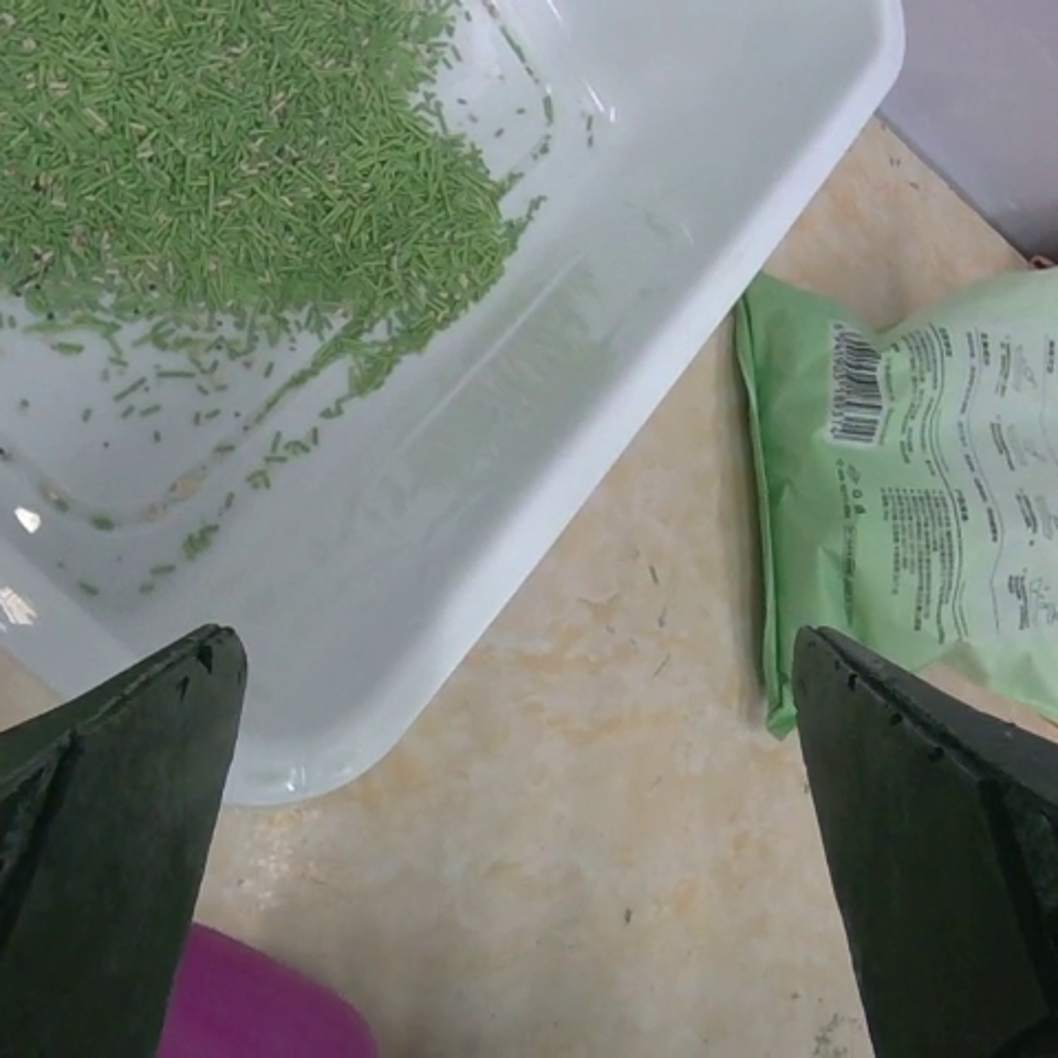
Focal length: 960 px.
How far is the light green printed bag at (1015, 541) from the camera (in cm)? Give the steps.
True span ≈ 23.5 cm
Edge pixels: (1005, 275), (1022, 702)
Span in the image = √((1022 - 1005)² + (702 - 275)²) = 427 px
Distance = focal length × true span / span in the image = 960 × 23.5 / 427 = 52.8 cm
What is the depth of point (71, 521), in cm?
31.8
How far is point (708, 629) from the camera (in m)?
0.504
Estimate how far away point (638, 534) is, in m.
0.478
